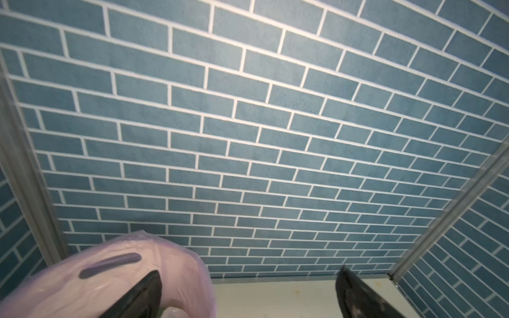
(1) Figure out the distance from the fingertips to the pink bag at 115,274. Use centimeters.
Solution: 36.0 centimeters from the fingertips.
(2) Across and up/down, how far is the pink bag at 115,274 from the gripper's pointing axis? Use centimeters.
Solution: Move the gripper 24.1 centimeters left and 21.6 centimeters down.
